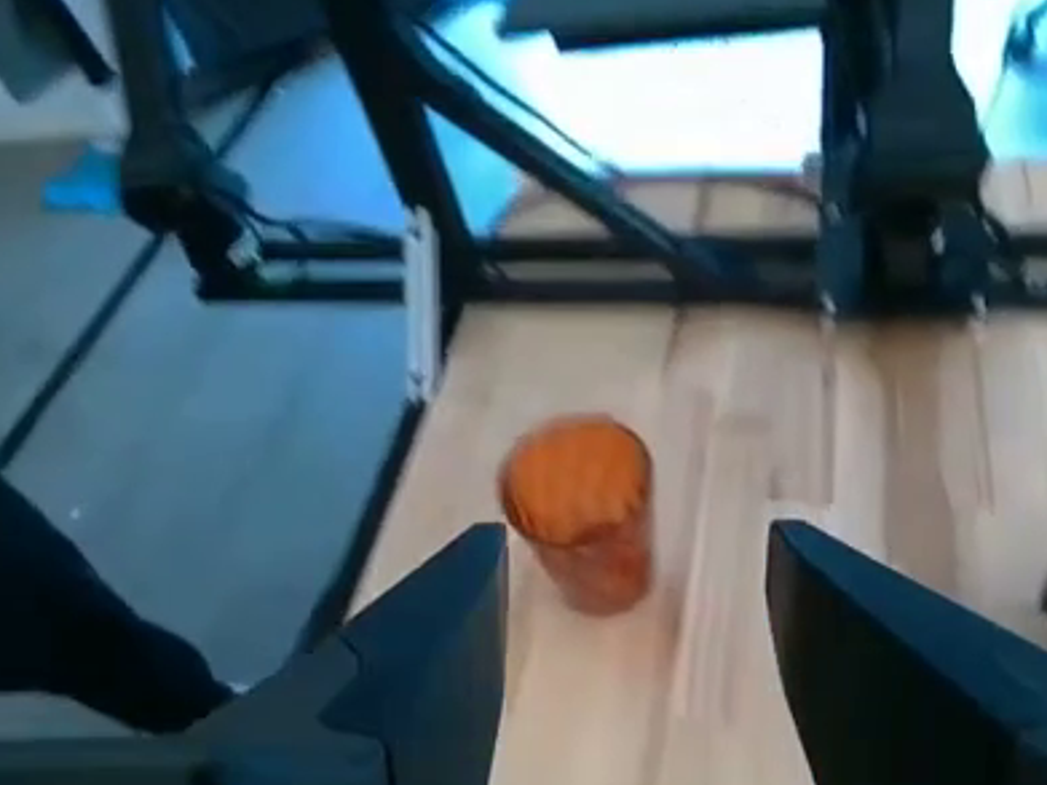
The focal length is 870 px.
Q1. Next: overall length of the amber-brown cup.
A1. 11.9 cm

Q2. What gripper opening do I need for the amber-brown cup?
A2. 8.3 cm

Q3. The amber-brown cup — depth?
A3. 51.8 cm

